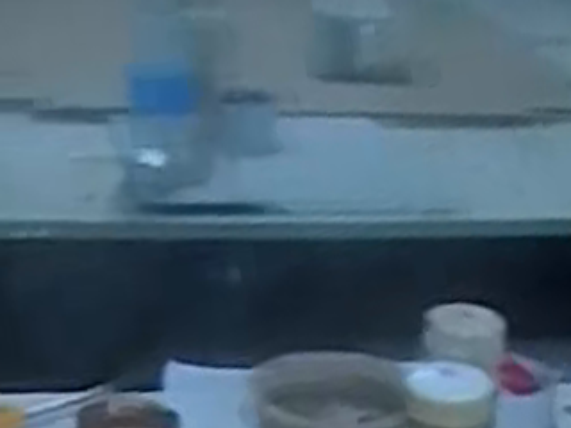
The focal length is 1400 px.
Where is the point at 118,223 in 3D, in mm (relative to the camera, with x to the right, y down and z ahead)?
(-174, 9, 1502)

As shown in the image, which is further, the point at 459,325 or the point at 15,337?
the point at 15,337

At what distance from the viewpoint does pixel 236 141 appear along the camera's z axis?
1629 millimetres

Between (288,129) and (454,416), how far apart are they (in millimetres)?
1046

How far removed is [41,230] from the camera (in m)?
1.511

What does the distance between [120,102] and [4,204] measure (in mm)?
255

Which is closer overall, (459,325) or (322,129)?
(459,325)

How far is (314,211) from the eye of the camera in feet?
5.084

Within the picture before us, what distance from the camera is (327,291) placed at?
1.580 meters

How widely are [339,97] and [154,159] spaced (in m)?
0.410

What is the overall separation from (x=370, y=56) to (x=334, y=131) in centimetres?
30.2

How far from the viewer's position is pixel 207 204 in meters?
1.494

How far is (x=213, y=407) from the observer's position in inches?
42.62

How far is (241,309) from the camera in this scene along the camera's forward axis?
5.138 ft

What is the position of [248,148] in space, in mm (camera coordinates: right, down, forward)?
(-42, -77, 1651)

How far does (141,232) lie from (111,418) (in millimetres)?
602

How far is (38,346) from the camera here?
1604 millimetres

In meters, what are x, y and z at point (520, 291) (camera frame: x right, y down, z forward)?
(0.278, 0.093, 1.649)

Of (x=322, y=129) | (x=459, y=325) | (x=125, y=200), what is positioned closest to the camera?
(x=459, y=325)

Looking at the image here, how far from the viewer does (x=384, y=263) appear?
1.590 meters

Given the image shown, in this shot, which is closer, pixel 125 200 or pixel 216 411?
pixel 216 411

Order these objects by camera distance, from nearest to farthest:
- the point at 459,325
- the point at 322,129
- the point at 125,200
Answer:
the point at 459,325 → the point at 125,200 → the point at 322,129

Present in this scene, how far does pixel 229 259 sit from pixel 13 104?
51.1 centimetres
